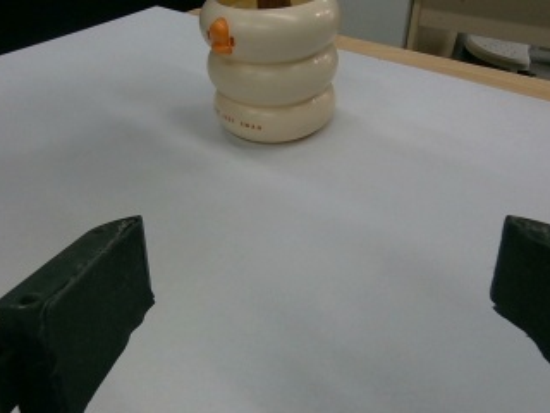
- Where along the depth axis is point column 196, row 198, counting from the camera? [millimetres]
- 261 mm.
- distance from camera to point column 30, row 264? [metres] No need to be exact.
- 0.23 m.
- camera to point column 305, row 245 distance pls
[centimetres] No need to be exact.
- 23 cm.
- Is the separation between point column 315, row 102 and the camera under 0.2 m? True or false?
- False.
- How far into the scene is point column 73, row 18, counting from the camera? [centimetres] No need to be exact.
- 74 cm.
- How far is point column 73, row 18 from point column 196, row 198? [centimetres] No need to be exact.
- 70 cm.
